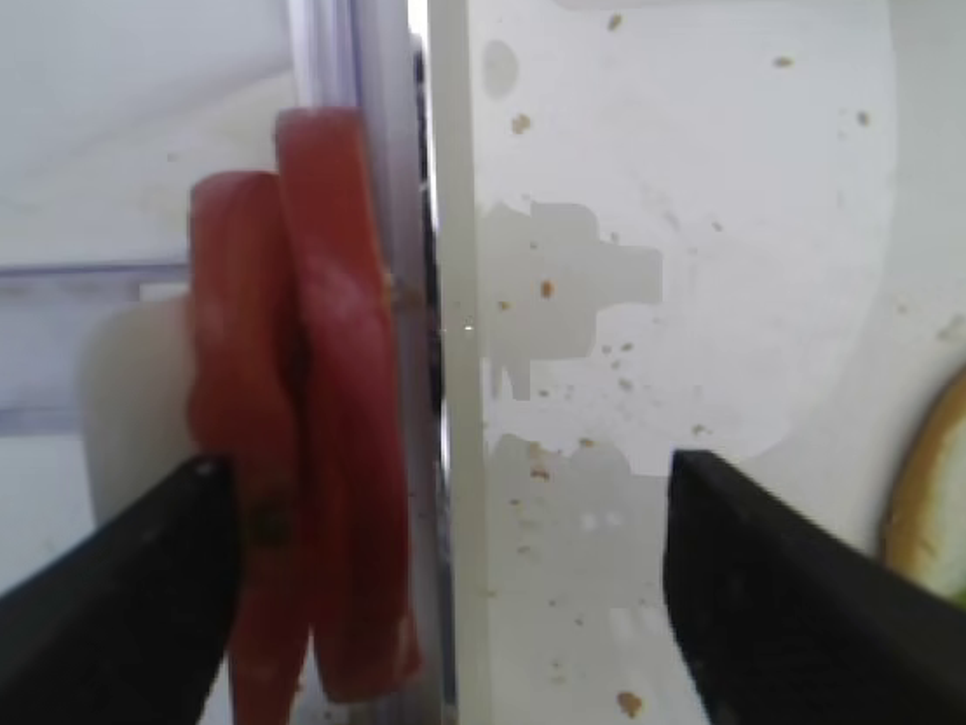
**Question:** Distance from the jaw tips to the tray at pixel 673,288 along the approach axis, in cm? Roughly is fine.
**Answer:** ~6 cm

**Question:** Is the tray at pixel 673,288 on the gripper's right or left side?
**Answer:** right

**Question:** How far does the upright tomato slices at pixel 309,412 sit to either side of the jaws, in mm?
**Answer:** left: 20 mm

